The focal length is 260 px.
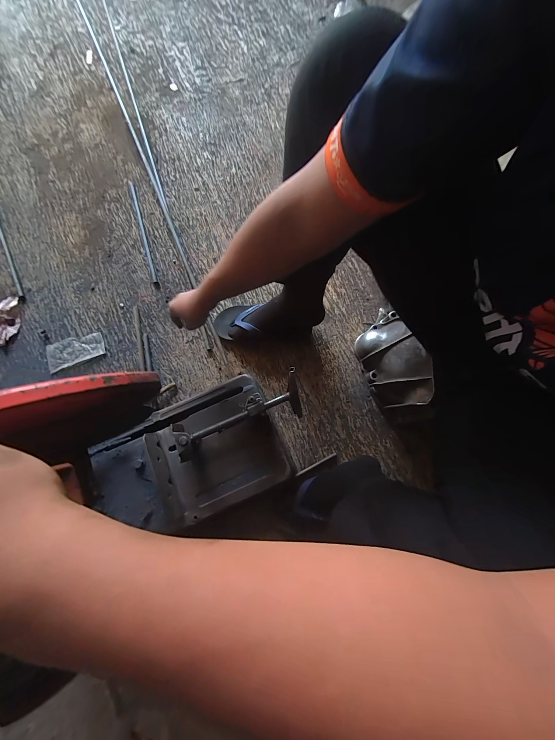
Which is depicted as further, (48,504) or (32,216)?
(32,216)

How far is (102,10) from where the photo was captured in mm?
922

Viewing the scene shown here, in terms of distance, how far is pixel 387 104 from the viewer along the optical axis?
0.580 feet

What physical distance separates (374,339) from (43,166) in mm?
1089

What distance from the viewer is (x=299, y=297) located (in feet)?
1.92

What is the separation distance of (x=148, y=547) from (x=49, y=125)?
4.138ft

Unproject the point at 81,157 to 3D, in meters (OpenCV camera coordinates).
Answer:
(-0.596, -0.644, 0.790)

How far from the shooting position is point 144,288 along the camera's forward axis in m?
0.71

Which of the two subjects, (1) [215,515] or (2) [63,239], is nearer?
(1) [215,515]

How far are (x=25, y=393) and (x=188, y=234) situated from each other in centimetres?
68.5

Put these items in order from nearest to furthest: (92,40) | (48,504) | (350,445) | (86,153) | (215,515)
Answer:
(48,504)
(215,515)
(350,445)
(86,153)
(92,40)

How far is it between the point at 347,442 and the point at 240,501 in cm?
28.3

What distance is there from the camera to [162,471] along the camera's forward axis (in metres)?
0.54

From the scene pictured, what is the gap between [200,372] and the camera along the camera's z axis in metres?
0.67

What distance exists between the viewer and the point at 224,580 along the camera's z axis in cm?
10.8

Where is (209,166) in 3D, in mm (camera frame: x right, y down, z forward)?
(-209, -623, 794)

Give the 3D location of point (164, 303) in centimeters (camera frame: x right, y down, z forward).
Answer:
(-30.6, -18.2, 70.8)

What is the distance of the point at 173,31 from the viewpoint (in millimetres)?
895

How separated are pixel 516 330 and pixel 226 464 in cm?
52.4

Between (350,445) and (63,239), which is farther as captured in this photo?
(63,239)

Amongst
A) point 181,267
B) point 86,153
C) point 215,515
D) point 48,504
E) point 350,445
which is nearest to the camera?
point 48,504

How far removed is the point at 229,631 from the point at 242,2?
1635 mm

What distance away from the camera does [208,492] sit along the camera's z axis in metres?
0.55
